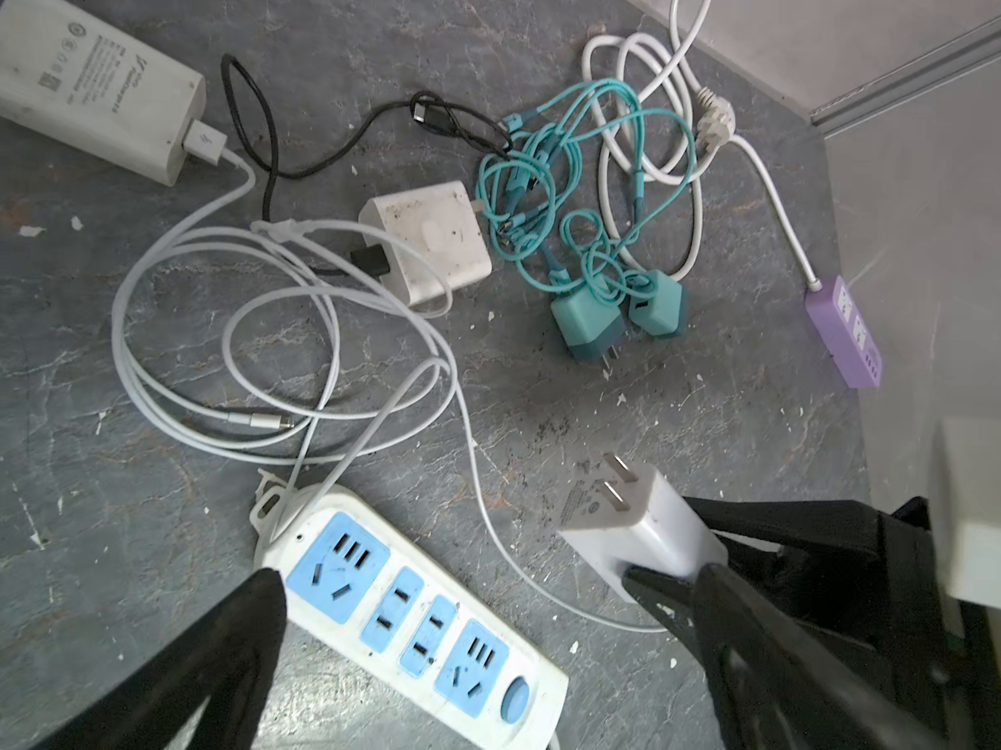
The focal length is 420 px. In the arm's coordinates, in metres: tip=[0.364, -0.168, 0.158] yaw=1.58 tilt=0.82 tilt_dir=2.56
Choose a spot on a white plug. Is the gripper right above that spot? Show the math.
White plug: pixel (639, 524)
Where the gripper would land: (356, 516)
Gap right in the image ≈ 0.077 m
Gap up in the image ≈ 0.003 m
Image right, in the arm's axes = (cos(yaw), sin(yaw)) = (cos(1.58), sin(1.58)) = (-0.009, 1.000)
Image up, in the arm's axes = (-sin(yaw), cos(yaw)) = (-1.000, -0.009)
Move = gap right × image right + gap up × image up = 0.077 × (-0.009, 1.000) + 0.003 × (-1.000, -0.009) = (-0.004, 0.077) m
Goal = tip + move = (0.364, -0.168) + (-0.004, 0.077) = (0.360, -0.091) m
Distance to move = √((-0.004)² + 0.077²) = 0.077 m
Lined up (within 0.02 m)? 0.077 ≥ 0.02, so no
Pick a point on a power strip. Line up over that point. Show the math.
Power strip: pixel (376, 600)
Where the gripper would land: (356, 516)
Gap right in the image ≈ 0.011 m
Gap up in the image ≈ -0.036 m
Image right, in the arm's axes = (cos(yaw), sin(yaw)) = (cos(1.58), sin(1.58)) = (-0.009, 1.000)
Image up, in the arm's axes = (-sin(yaw), cos(yaw)) = (-1.000, -0.009)
Move = gap right × image right + gap up × image up = 0.011 × (-0.009, 1.000) + (-0.036) × (-1.000, -0.009) = (0.036, 0.011) m
Goal = tip + move = (0.364, -0.168) + (0.036, 0.011) = (0.400, -0.157) m
Distance to move = √(0.036² + 0.011²) = 0.038 m
Lined up already (within 0.02 m)? 0.038 ≥ 0.02, so no
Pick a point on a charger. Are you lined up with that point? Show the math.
Charger: pixel (60, 71)
Where the gripper would land: (356, 516)
Gap right in the image ≈ -0.119 m
Gap up in the image ≈ 0.160 m
Image right, in the arm's axes = (cos(yaw), sin(yaw)) = (cos(1.58), sin(1.58)) = (-0.009, 1.000)
Image up, in the arm's axes = (-sin(yaw), cos(yaw)) = (-1.000, -0.009)
Move = gap right × image right + gap up × image up = -0.119 × (-0.009, 1.000) + 0.160 × (-1.000, -0.009) = (-0.159, -0.120) m
Goal = tip + move = (0.364, -0.168) + (-0.159, -0.120) = (0.205, -0.288) m
Distance to move = √((-0.159)² + (-0.120)²) = 0.199 m
Lined up (within 0.02 m)? 0.199 ≥ 0.02, so no
